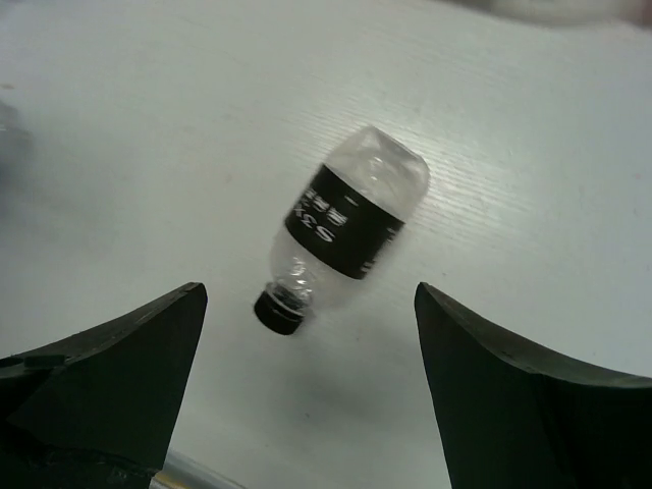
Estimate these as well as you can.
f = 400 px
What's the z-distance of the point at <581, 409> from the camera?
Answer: 5.5 cm.
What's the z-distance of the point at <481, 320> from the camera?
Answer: 10.7 cm.
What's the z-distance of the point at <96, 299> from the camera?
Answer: 29.7 cm.
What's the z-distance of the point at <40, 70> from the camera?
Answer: 30.0 cm.
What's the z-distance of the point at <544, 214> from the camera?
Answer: 25.1 cm.
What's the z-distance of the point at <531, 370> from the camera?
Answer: 7.3 cm.
